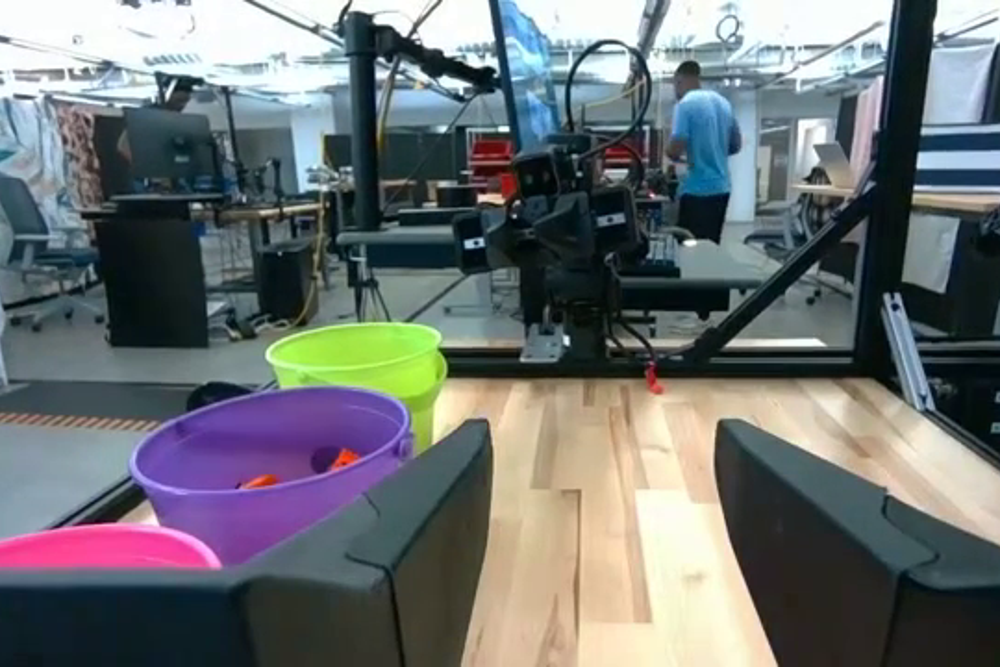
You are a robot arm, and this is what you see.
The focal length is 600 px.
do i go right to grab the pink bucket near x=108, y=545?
no
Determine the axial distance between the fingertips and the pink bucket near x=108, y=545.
about 10.7 cm
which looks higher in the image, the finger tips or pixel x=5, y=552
the finger tips
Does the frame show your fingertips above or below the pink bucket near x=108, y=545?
above
